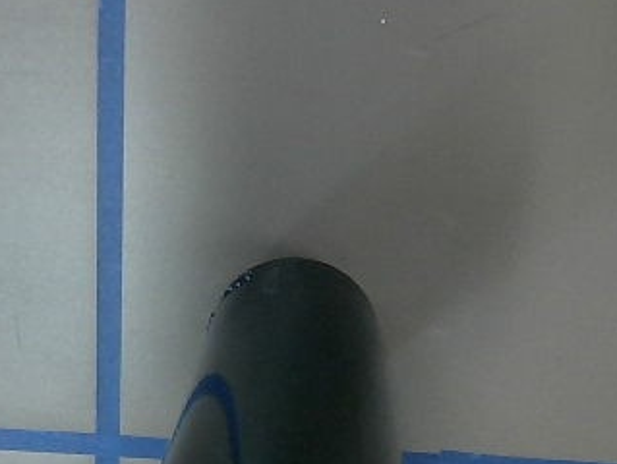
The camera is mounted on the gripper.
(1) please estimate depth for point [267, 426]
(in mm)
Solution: roughly 211 millimeters
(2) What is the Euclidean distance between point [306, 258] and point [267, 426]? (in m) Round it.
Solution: roughly 0.14 meters
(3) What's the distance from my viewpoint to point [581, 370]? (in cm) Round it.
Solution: roughly 36 centimeters
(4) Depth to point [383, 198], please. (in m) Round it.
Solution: roughly 0.34 meters
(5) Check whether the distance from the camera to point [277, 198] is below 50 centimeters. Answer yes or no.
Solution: yes
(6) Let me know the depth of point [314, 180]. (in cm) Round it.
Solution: roughly 34 centimeters
